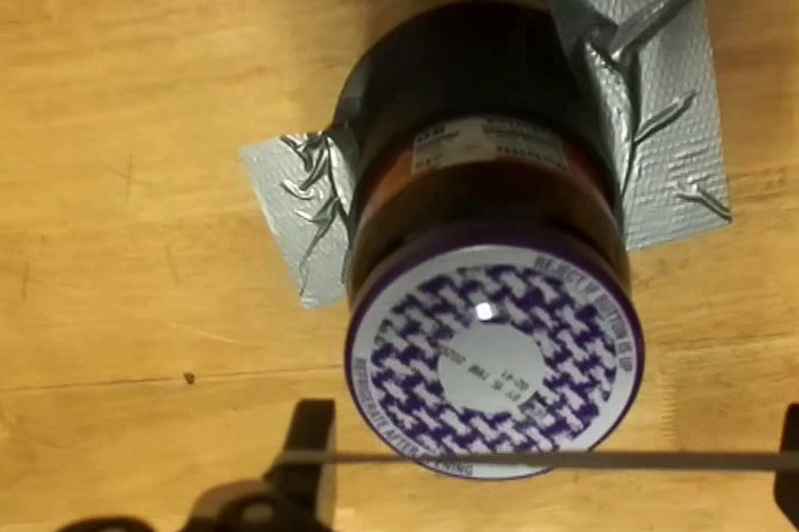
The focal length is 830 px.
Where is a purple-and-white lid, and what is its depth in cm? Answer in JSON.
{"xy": [492, 356], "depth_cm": 18.3}
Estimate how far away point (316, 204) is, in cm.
30.8
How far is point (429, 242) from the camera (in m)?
0.18
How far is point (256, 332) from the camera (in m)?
0.34
